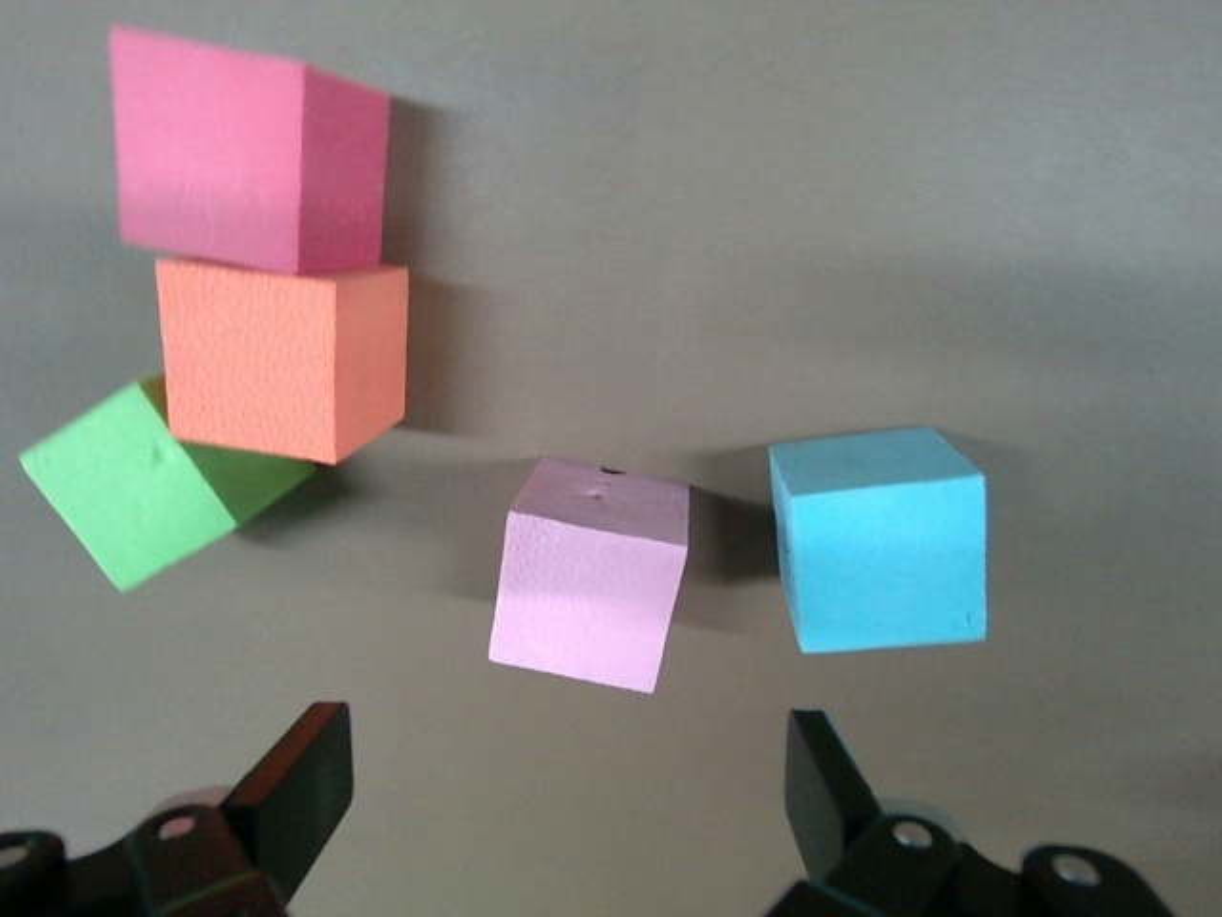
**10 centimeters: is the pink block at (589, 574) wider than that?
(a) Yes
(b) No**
b

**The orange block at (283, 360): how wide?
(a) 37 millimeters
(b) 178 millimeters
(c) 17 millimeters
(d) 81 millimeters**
d

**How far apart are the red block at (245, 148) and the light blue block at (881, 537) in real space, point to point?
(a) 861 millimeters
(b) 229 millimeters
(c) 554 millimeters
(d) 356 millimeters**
b

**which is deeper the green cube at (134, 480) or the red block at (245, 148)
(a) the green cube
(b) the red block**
a

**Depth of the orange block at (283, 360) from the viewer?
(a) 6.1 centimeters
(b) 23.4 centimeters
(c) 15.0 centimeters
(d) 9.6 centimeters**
b

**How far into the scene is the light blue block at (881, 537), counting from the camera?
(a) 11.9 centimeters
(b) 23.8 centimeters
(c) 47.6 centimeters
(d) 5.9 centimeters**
b

